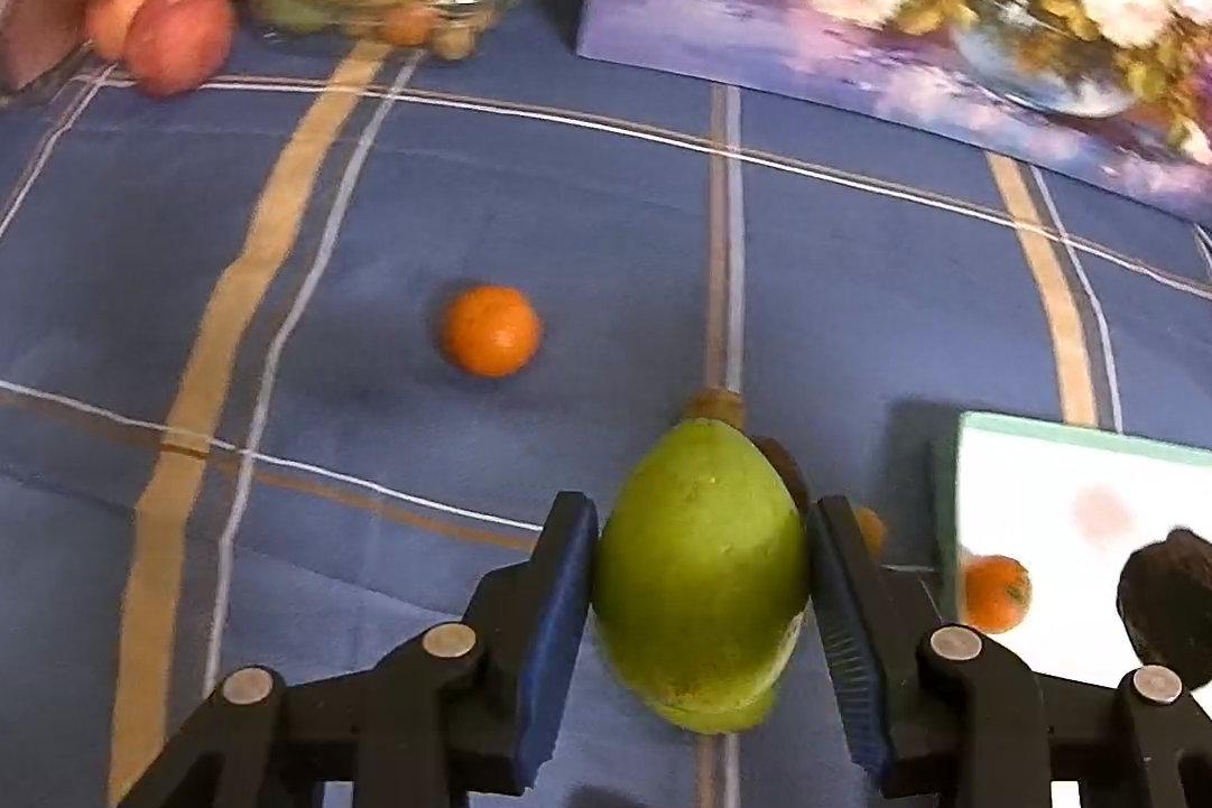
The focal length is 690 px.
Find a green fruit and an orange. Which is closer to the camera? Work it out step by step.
Green fruit: pixel (703, 545), depth ≈ 10.7 cm
Orange: pixel (491, 326), depth ≈ 26.5 cm
Comparison: 10.7 < 26.5
Closer: green fruit
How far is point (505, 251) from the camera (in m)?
0.32
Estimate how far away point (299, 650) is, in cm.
20.3
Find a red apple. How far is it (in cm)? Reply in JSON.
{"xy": [179, 38], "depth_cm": 29.2}
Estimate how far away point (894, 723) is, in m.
0.07
